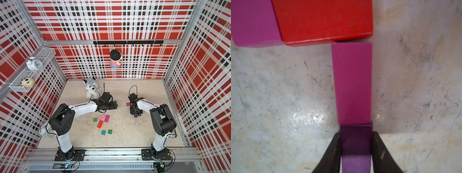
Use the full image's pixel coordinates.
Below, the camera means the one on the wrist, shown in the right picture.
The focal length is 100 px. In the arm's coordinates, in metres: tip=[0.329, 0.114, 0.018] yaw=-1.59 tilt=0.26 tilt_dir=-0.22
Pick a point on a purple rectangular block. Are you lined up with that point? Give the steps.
Purple rectangular block: pixel (356, 143)
Spot straight below the gripper: (355, 140)
Gap right in the image ≈ 0.000 m
Gap up in the image ≈ 0.002 m
Image right, in the arm's axes = (cos(yaw), sin(yaw)) = (cos(-1.59), sin(-1.59)) = (-0.019, -1.000)
Image up, in the arm's axes = (-sin(yaw), cos(yaw)) = (1.000, -0.019)
Move = gap right × image right + gap up × image up = 0.000 × (-0.019, -1.000) + 0.002 × (1.000, -0.019) = (0.002, 0.000) m
New position = tip + move = (0.329, 0.114) + (0.002, 0.000) = (0.331, 0.114) m
Distance to move = √(0.002² + 0.000²) = 0.002 m
Lined up (within 0.02 m)? 0.002 < 0.02, so yes
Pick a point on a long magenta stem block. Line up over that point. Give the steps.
Long magenta stem block: pixel (352, 83)
Spot straight below the gripper: (355, 140)
Gap right in the image ≈ -0.004 m
Gap up in the image ≈ 0.055 m
Image right, in the arm's axes = (cos(yaw), sin(yaw)) = (cos(-1.59), sin(-1.59)) = (-0.019, -1.000)
Image up, in the arm's axes = (-sin(yaw), cos(yaw)) = (1.000, -0.019)
Move = gap right × image right + gap up × image up = -0.004 × (-0.019, -1.000) + 0.055 × (1.000, -0.019) = (0.055, 0.003) m
New position = tip + move = (0.329, 0.114) + (0.055, 0.003) = (0.384, 0.117) m
Distance to move = √(0.055² + 0.003²) = 0.055 m
Lined up before moving (within 0.02 m)? 0.055 ≥ 0.02, so no
